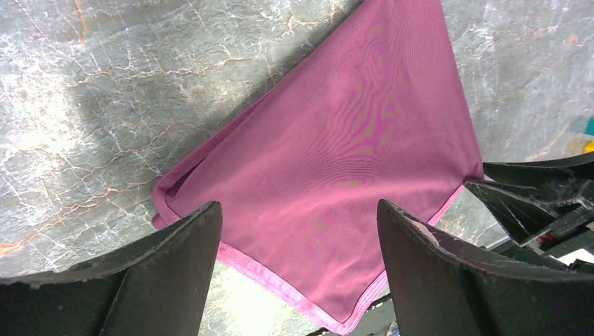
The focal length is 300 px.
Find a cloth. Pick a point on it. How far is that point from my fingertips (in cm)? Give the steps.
Where the fingertips would meet: pixel (297, 206), depth ≈ 14.9 cm
Cloth: pixel (353, 136), depth ≈ 23.6 cm
Ahead = object depth - fingertip depth = 23.6 - 14.9 = 8.7 cm
Right of the fingertips ≈ 4.2 cm
Down from the fingertips ≈ -4.4 cm
Distance = sqrt(ahead^2 + right^2 + down^2) = sqrt(8.7^2 + 4.2^2 + (-4.4)^2) = 10.6 cm
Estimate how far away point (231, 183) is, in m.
0.192
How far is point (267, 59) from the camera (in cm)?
18.6
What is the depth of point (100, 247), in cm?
17.1
